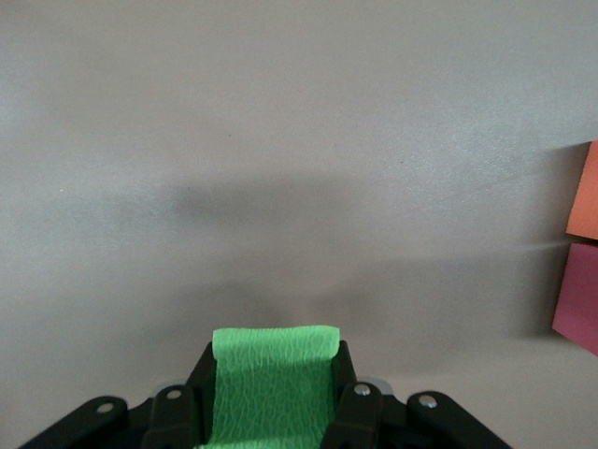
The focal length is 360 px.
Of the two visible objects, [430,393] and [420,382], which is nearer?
[430,393]

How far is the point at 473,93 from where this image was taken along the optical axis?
23.1 centimetres

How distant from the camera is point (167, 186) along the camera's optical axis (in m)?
0.262

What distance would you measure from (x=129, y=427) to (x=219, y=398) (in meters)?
0.036

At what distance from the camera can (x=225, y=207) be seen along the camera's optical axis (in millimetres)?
259

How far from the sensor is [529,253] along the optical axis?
23.8cm

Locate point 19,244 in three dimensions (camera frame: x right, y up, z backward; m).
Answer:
(-0.222, -0.015, -0.281)

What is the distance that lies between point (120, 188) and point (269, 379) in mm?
198

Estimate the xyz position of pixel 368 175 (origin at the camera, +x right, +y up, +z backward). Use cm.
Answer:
(4.5, 3.4, -24.5)

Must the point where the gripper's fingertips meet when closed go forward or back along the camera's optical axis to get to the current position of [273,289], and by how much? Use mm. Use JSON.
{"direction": "forward", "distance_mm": 98}

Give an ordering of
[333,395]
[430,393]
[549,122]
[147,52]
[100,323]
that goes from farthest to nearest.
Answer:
1. [100,323]
2. [147,52]
3. [549,122]
4. [333,395]
5. [430,393]

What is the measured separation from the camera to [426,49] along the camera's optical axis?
231 mm

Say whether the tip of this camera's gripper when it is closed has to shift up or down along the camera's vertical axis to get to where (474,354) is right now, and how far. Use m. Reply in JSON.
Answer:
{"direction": "down", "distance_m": 0.030}

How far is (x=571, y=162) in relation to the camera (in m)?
0.228

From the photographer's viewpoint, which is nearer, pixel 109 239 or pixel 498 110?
pixel 498 110

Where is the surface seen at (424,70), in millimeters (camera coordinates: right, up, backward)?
(80, 101, -233)

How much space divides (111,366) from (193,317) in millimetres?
82

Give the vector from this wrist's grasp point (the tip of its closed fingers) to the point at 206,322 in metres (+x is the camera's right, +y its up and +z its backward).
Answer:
(-0.061, -0.012, -0.107)

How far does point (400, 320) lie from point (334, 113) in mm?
150

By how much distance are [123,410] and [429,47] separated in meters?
0.250

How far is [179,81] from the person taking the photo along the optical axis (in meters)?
0.252

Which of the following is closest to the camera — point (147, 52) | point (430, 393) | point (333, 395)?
point (430, 393)

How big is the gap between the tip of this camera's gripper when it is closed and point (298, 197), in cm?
11.9

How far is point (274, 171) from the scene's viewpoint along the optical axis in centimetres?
25.2

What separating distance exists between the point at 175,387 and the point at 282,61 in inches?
8.20

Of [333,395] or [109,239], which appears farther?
[109,239]

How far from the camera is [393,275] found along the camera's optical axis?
0.821 feet
